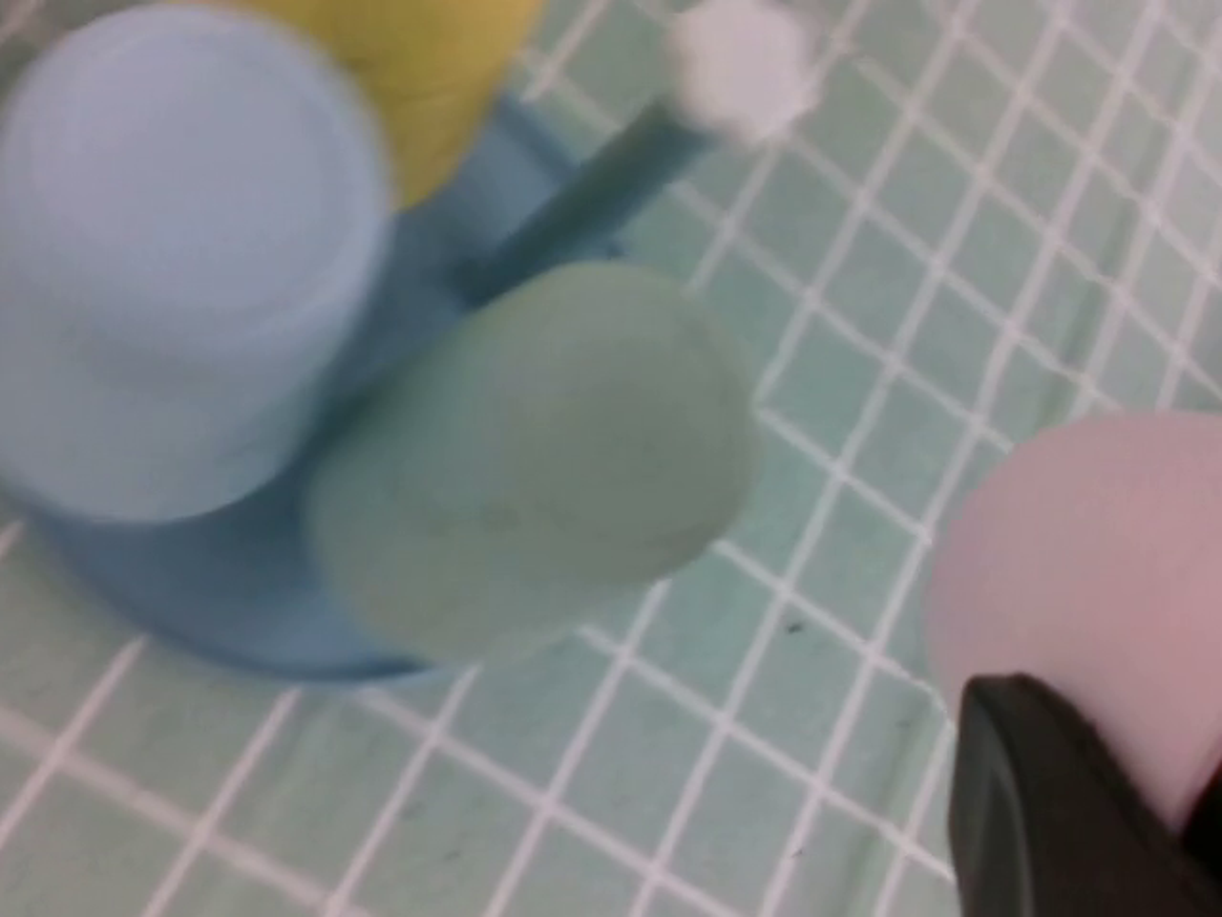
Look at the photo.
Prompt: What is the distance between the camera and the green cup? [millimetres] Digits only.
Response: 193

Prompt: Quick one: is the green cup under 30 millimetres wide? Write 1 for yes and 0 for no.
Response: 0

